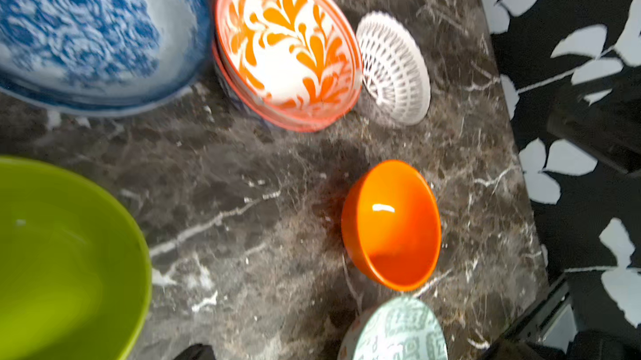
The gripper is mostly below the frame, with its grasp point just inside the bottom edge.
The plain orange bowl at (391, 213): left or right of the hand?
right

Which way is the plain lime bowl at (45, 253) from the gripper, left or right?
left

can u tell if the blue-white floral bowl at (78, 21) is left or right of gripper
left

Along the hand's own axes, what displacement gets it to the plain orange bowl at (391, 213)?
right 38 mm, down 76 mm, forward 210 mm

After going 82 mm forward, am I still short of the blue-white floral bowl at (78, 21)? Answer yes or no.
yes

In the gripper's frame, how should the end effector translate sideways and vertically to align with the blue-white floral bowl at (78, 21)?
left 161 mm, up 93 mm

